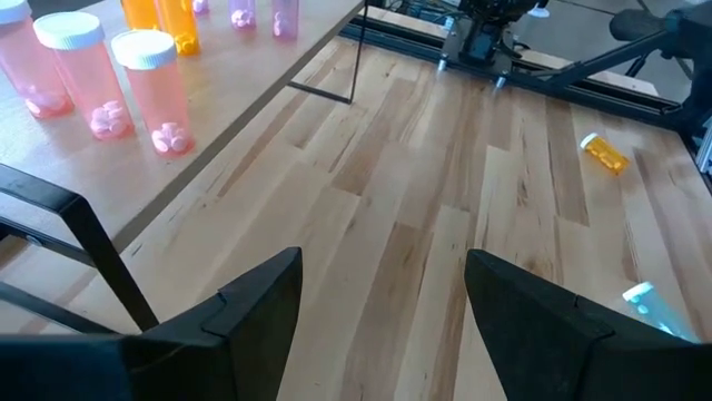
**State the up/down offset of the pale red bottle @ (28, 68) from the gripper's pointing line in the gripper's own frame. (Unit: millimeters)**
58 up

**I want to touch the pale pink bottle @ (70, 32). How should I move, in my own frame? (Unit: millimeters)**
143 to the left, 73 up and 84 forward

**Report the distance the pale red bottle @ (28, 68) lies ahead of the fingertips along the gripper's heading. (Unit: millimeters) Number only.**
108

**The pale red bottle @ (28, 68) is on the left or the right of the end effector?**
left

